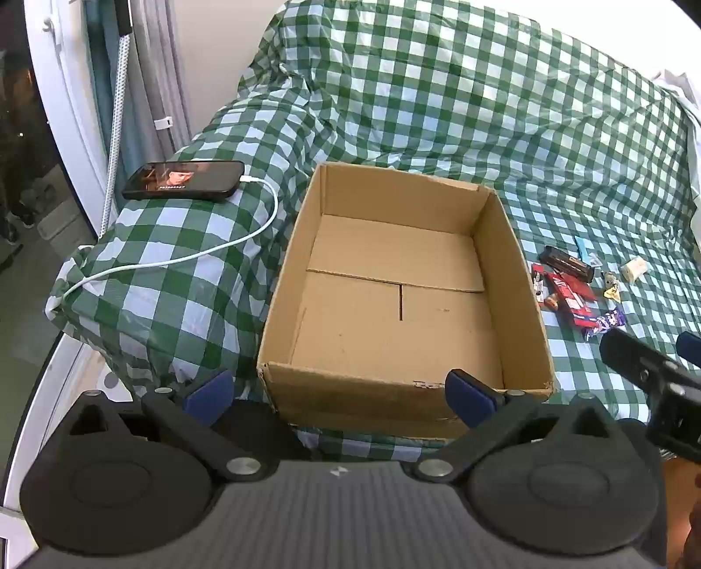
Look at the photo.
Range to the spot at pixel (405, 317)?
0.427 meters
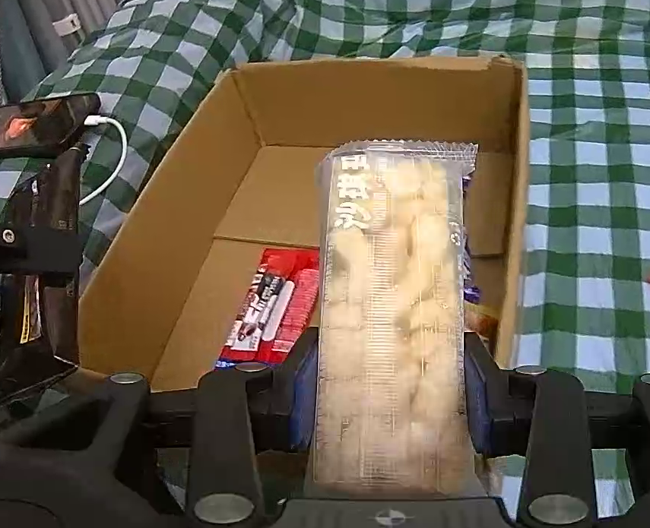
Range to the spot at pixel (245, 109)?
0.565 meters
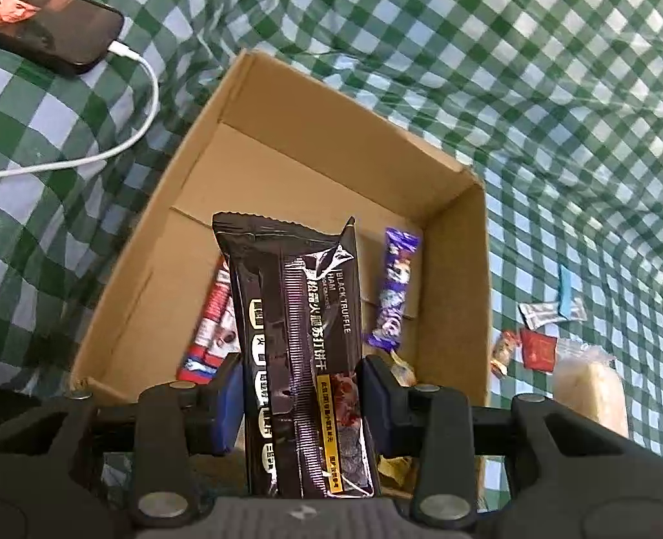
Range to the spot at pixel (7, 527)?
0.046 meters
